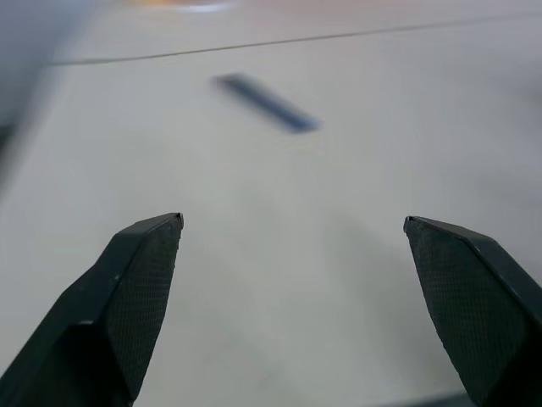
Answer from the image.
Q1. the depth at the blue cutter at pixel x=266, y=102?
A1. 11.5 inches

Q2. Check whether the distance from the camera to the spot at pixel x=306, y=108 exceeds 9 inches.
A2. yes

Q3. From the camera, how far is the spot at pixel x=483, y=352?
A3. 2.6 inches

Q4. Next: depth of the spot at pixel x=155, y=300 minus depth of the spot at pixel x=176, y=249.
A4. -0.9 inches

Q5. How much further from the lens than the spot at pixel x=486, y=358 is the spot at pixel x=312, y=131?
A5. 7.7 inches

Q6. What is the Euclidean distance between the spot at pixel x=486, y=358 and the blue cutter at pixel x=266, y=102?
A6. 10.2 inches

